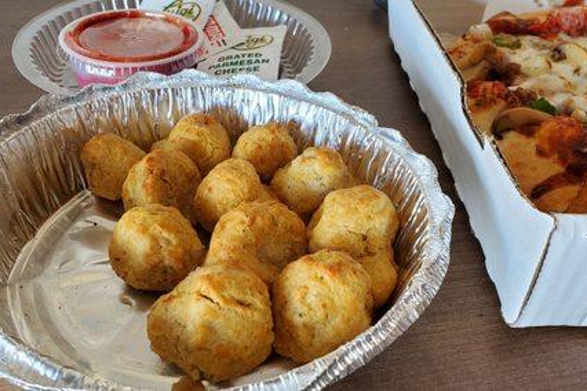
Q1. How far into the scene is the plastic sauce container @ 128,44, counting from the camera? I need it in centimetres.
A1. It's 49.8cm away.

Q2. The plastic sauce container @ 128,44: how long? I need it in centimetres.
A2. That's around 6.7cm.

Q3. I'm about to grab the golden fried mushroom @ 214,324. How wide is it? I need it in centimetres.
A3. Maybe 4.4cm.

